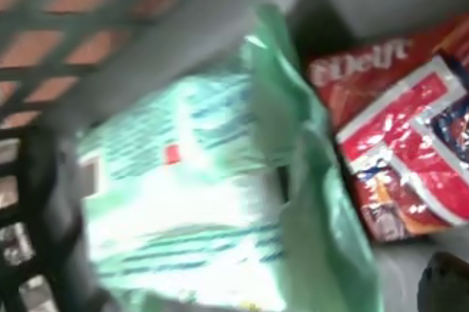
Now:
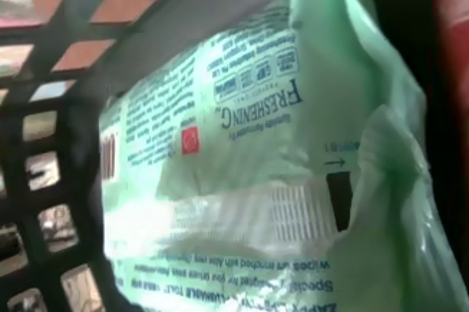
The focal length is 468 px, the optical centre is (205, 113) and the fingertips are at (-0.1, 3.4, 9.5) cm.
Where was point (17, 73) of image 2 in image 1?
[2, 104]
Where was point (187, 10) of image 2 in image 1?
[139, 55]
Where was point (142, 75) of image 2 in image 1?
[116, 107]
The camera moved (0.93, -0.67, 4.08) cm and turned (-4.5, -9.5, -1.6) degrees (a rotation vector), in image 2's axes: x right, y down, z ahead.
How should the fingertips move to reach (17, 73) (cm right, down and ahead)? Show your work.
Same point in image 1: (2, 104)
Lens distortion: small
Corrected for the turn = (2, 104) rotated by (4.5, 9.5, 1.6) degrees = (89, 64)
Shift in x = 89 − 17 = 72 px
Pixels from centre = 89 − 205 = -116 px
Depth = (focal length × move right − pixels from centre × move ahead) ÷ shift = (468 × 0.93 − (-116) × 4.08) ÷ 72 = (435.24 − (-473.28)) ÷ 72 = 908.52 ÷ 72 = 12.6 cm
Right of the camera = (x − centre x) × depth ÷ focal length = (17 − 205) × 12.6 ÷ 468 = -5.1 cm
Down from the camera = (y − centre y) × depth ÷ focal length = (73 − 113) × 12.6 ÷ 468 = -1.1 cm
From the fingertips = (right, down, depth) − fingertips = (-5.1, -1.1, 12.6) − (-0.1, 3.4, 9.5) = (-5.0, -4.5, 3.1) cm
Between the fingers? no
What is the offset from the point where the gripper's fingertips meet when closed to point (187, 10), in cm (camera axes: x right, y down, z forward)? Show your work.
Same point in image 1: (139, 55)
Lens distortion: small
Corrected for the turn = (139, 55) rotated by (4.5, 9.5, 1.6) degrees = (219, 17)
Shift in x = 219 − 187 = 32 px
Pixels from centre = 219 − 205 = 14 px
Depth = (focal length × move right − pixels from centre × move ahead) ÷ shift = (468 × 0.93 − 14 × 4.08) ÷ 32 = (435.24 − 57.12) ÷ 32 = 378.12 ÷ 32 = 11.8 cm
Right of the camera = (x − centre x) × depth ÷ focal length = (187 − 205) × 11.8 ÷ 468 = -0.5 cm
Down from the camera = (y − centre y) × depth ÷ focal length = (10 − 113) × 11.8 ÷ 468 = -2.6 cm
From the fingertips = (right, down, depth) − fingertips = (-0.5, -2.6, 11.8) − (-0.1, 3.4, 9.5) = (-0.4, -6.0, 2.3) cm
Between the fingers? no
